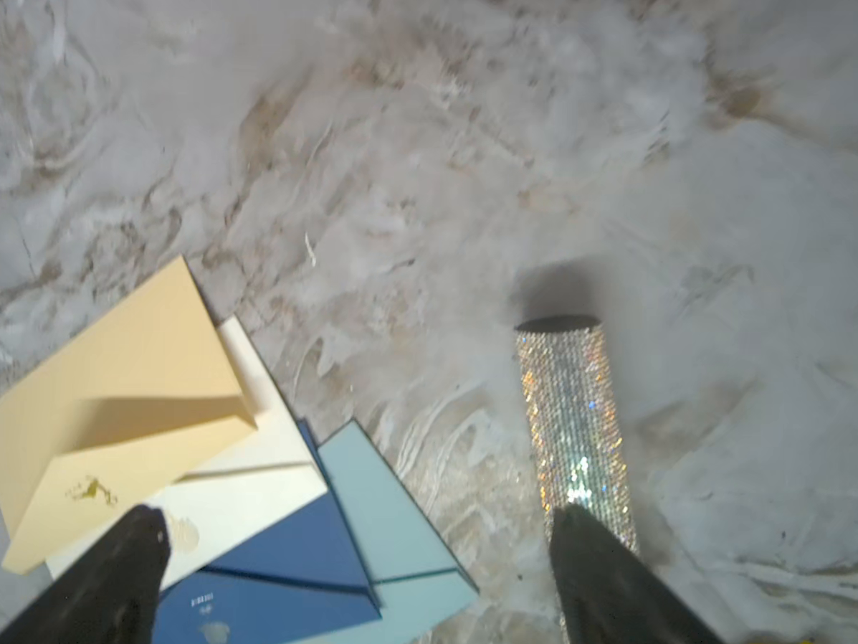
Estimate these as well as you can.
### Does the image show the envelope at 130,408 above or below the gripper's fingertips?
above

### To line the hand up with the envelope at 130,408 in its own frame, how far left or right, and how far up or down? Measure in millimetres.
left by 152 millimetres, down by 135 millimetres

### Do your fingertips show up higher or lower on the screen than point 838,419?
lower

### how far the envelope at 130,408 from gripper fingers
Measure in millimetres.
267 millimetres

